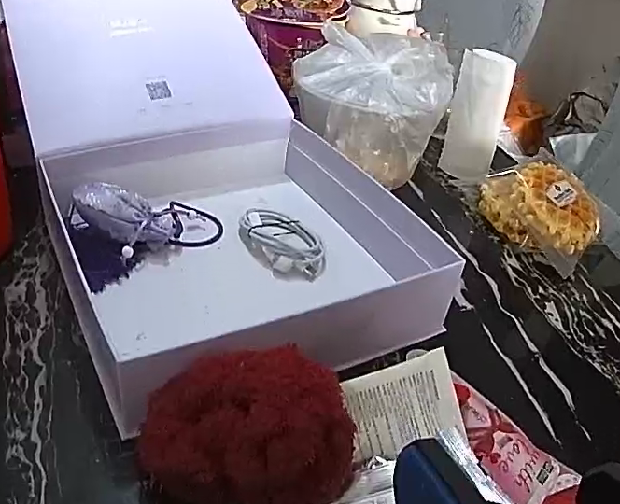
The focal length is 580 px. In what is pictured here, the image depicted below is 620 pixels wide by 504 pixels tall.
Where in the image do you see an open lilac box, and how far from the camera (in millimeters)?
(199,306), 368 millimeters

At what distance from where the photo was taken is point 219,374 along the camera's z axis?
0.25 m

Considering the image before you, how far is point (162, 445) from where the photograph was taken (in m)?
0.24

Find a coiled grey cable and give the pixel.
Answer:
[285,247]

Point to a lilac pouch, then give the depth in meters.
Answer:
(117, 224), 0.376 meters

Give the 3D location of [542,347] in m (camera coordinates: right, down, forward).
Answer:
(0.172, 0.065, 0.390)

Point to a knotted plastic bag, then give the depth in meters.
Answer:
(373, 103), 0.469 meters

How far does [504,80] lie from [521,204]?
13.1 centimetres

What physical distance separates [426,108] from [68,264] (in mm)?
321

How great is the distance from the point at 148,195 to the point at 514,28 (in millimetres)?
602

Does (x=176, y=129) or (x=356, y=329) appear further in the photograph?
(x=176, y=129)

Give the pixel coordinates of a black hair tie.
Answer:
[201,224]

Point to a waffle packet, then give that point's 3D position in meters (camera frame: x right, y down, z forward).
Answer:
(537, 205), at (0.194, -0.039, 0.456)

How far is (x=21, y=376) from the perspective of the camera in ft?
0.98

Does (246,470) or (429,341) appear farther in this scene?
(429,341)

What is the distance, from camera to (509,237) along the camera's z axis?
0.49m

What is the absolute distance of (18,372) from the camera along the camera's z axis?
301 millimetres

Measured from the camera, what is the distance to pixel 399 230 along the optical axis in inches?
16.00

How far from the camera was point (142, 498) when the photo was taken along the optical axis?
253 millimetres

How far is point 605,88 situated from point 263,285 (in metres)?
2.07

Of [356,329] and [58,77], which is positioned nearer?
[356,329]

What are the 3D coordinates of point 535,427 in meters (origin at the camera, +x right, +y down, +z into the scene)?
(0.146, 0.104, 0.330)

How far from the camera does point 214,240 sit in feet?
1.40
